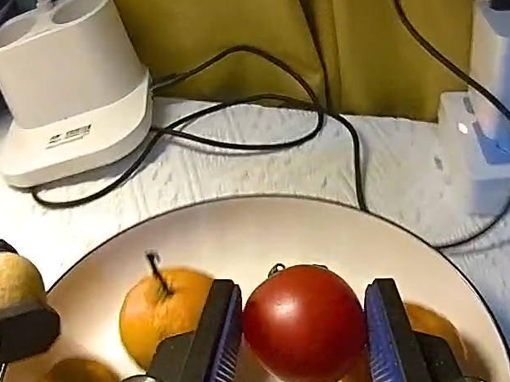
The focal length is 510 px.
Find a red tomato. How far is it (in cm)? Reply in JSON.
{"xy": [306, 329], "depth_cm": 11.0}
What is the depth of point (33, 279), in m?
0.141
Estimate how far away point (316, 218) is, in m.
0.207
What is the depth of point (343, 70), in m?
0.294
